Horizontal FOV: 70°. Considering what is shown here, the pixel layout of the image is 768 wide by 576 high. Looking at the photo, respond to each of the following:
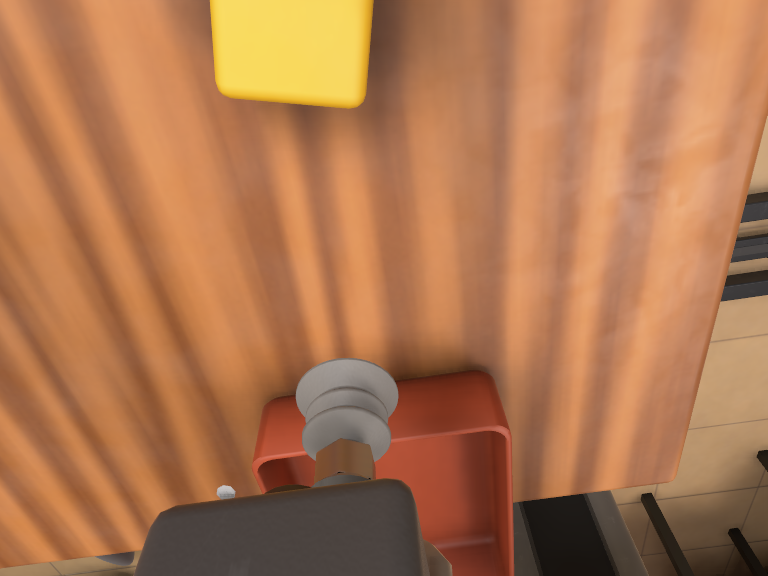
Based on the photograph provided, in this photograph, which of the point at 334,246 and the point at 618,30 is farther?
the point at 334,246

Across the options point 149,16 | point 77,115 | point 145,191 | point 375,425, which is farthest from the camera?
point 145,191

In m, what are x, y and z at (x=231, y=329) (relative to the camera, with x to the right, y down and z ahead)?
(-0.089, 0.024, 0.317)

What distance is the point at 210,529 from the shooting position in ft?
0.20

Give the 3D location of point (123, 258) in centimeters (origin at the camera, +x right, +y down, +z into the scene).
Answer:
(-13.8, -1.6, 28.7)

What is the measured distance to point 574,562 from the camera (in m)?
0.79

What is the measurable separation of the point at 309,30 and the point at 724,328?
4.670 ft

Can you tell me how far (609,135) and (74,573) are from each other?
2134mm

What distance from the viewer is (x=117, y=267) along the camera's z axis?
0.29m

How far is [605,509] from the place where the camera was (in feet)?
2.78

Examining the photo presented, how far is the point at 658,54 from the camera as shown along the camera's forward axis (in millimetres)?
242

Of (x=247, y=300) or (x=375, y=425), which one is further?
(x=247, y=300)

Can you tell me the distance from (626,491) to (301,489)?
1.87m

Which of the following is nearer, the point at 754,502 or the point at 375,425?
the point at 375,425

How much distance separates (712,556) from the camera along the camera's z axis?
6.237 feet

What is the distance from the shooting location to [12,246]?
0.28m

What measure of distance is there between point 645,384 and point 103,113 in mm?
350

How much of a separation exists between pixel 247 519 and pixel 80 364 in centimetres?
31.3

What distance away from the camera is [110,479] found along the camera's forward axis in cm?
38.7

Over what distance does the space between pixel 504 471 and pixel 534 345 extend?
7.9cm

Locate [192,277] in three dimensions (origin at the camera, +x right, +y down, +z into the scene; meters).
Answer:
(-0.104, -0.006, 0.296)

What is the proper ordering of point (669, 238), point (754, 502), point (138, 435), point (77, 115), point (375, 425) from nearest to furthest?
point (375, 425)
point (77, 115)
point (669, 238)
point (138, 435)
point (754, 502)

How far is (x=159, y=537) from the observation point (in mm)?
61
